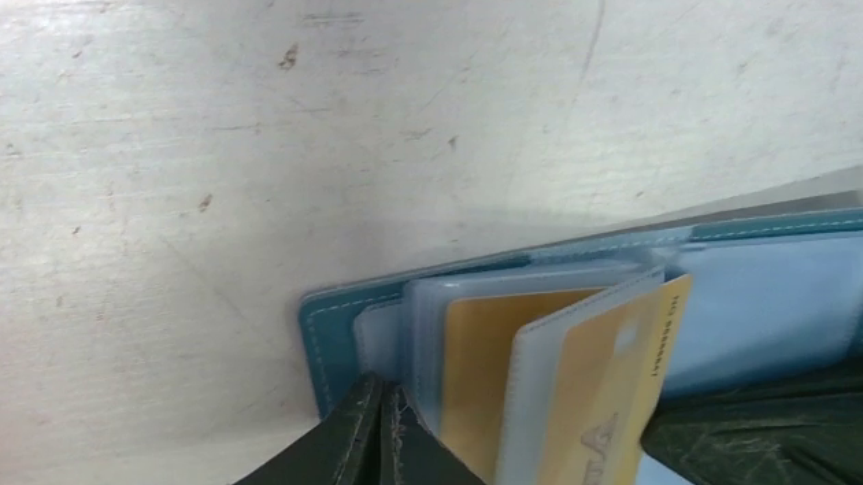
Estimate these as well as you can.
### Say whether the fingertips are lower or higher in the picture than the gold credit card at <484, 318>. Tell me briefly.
In the picture, the fingertips appear lower than the gold credit card at <484, 318>.

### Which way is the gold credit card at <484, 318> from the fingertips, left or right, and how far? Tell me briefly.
2.4 centimetres to the right to line up with the gold credit card at <484, 318>.

